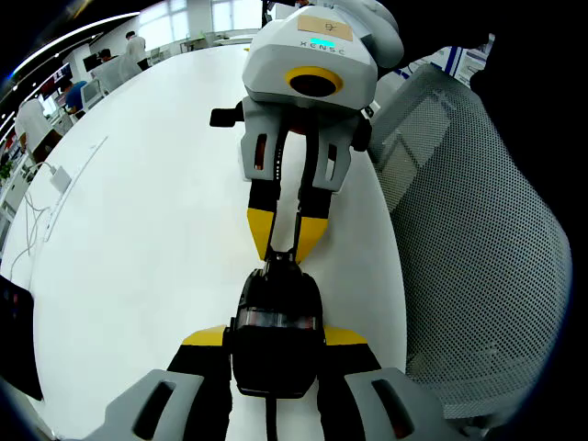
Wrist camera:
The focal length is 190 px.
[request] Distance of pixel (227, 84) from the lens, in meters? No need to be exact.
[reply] Estimated at 0.38 meters.
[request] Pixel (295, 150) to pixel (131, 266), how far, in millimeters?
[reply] They're about 250 millimeters apart.
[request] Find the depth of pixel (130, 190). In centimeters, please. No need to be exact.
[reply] Depth: 21 centimeters.
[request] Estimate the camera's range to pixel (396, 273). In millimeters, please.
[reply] Maybe 175 millimeters.
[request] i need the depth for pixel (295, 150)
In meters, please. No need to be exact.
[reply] About 0.25 meters from the camera.
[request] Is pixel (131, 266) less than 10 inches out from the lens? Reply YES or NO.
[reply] YES
